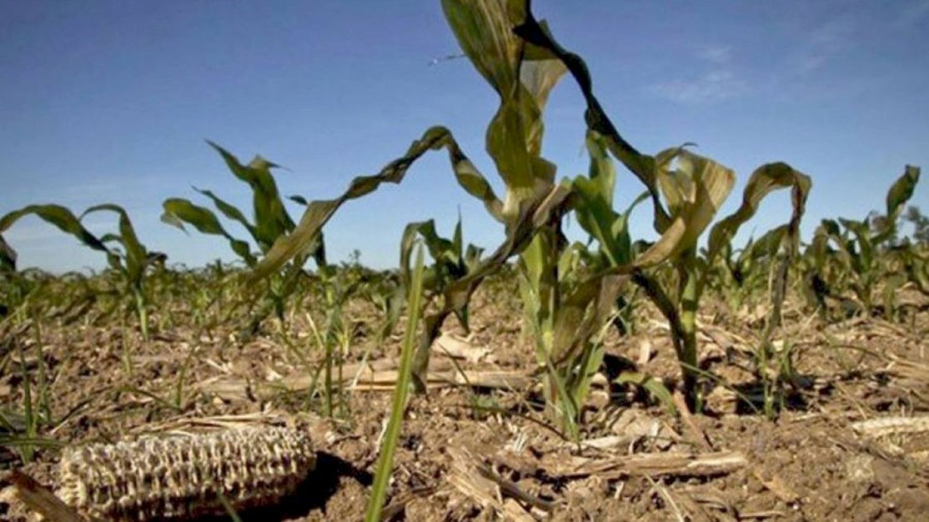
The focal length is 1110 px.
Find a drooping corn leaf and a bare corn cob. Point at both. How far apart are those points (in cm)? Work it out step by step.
Drooping corn leaf: pixel (371, 184), depth ≈ 86.4 cm
Bare corn cob: pixel (184, 475), depth ≈ 70.9 cm
Gap across the image ≈ 22.3 cm
Depth gap = 86.4 - 70.9 = 15.5 cm
Straight-line distance = √(gap across the image² + depth gap²) = √(22.3² + 15.5²) = 27.2 cm
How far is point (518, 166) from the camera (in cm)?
87.4
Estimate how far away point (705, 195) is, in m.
0.84
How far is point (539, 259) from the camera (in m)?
0.91
